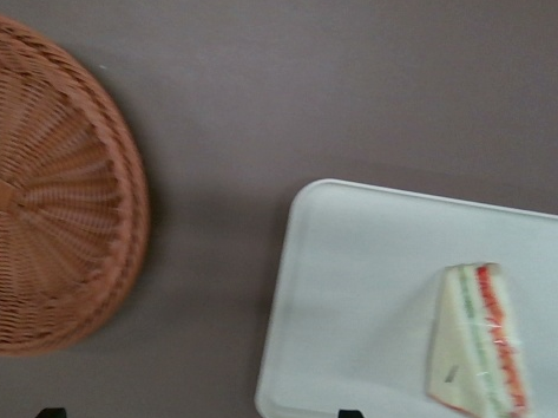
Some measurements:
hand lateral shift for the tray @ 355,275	Right: 12.6 centimetres.
